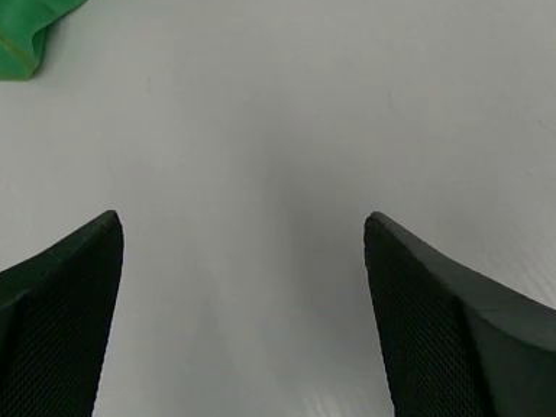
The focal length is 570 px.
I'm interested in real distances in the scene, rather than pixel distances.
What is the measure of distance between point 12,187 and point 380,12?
0.225 metres

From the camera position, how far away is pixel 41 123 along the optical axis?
0.324m

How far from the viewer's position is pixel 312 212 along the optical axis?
274 millimetres

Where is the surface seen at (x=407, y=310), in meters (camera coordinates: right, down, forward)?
(0.025, 0.020, 0.118)

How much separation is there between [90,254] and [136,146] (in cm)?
19.3

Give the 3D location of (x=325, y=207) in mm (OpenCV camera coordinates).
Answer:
(21, -1, 272)

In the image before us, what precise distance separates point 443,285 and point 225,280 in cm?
18.7

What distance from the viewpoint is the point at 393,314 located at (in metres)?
0.129

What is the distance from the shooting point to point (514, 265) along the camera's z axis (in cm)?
24.6

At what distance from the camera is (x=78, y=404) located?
0.383ft

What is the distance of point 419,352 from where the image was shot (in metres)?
0.110

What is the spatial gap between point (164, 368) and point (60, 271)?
7.31 inches

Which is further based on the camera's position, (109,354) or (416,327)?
(109,354)

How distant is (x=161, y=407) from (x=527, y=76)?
228mm

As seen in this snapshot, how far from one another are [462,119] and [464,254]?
0.202 feet

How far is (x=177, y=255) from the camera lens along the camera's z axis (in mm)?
286

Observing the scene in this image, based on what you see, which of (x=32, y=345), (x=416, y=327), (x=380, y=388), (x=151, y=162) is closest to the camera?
(x=32, y=345)

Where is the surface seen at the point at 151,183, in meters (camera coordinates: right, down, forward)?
(-0.068, -0.013, 0.298)

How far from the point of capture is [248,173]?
0.286 m

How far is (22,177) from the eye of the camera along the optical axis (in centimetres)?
32.0

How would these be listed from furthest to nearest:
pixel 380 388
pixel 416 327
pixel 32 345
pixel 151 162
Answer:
pixel 151 162
pixel 380 388
pixel 416 327
pixel 32 345

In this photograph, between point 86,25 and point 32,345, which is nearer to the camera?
point 32,345

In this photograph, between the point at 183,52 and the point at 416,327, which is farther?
the point at 183,52
